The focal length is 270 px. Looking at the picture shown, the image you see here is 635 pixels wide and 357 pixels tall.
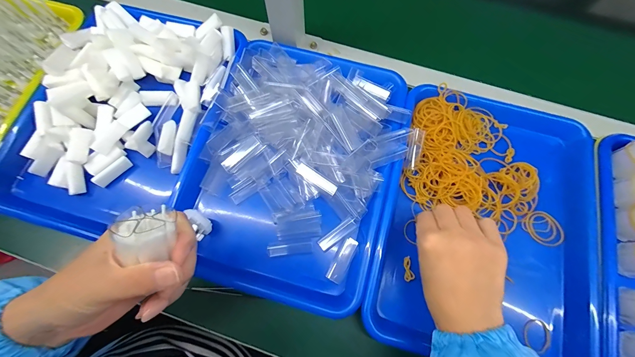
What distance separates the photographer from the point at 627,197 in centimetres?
32.4

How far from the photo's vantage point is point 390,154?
344 mm

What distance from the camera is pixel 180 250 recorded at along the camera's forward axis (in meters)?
0.214

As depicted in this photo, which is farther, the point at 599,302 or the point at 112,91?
the point at 112,91

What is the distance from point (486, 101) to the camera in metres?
0.382

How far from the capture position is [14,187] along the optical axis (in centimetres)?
34.5

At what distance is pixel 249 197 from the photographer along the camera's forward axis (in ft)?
1.165

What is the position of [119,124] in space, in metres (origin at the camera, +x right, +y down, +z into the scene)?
(-0.258, -0.070, 0.353)

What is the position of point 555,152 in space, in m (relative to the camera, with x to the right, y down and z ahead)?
(0.325, -0.036, 0.372)

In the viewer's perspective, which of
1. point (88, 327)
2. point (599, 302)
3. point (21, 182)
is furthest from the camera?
point (21, 182)

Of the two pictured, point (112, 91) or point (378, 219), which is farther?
point (112, 91)

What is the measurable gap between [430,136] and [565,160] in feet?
0.606

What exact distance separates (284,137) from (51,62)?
1.033 ft

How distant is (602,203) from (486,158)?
138 millimetres

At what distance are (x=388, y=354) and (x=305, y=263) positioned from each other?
0.151 metres

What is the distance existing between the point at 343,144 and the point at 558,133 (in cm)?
29.8

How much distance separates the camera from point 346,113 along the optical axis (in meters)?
0.341

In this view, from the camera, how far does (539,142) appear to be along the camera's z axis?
379mm

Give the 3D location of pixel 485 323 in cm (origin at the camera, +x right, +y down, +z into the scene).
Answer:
(14.8, 12.8, 23.9)

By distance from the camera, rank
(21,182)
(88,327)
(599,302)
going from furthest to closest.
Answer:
(21,182), (599,302), (88,327)

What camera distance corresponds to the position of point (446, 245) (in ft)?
0.841

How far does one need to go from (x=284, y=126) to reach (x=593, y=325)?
16.21 inches

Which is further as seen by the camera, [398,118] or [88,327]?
[398,118]
